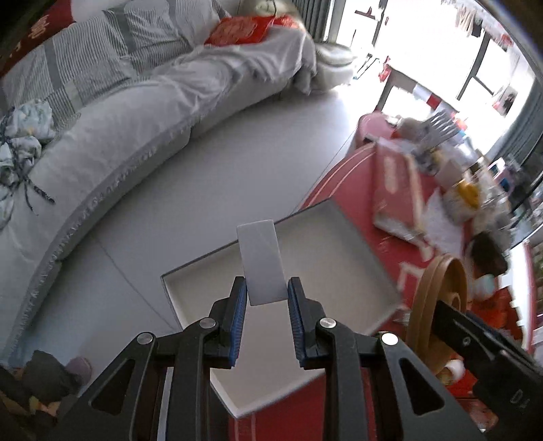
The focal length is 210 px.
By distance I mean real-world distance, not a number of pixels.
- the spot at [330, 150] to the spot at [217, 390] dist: 123.8 cm
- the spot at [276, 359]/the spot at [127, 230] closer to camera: the spot at [276, 359]
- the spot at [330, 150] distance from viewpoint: 113.3 cm
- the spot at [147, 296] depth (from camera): 64.5 cm
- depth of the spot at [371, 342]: 6.7 cm
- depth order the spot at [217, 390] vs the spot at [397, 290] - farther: the spot at [397, 290]
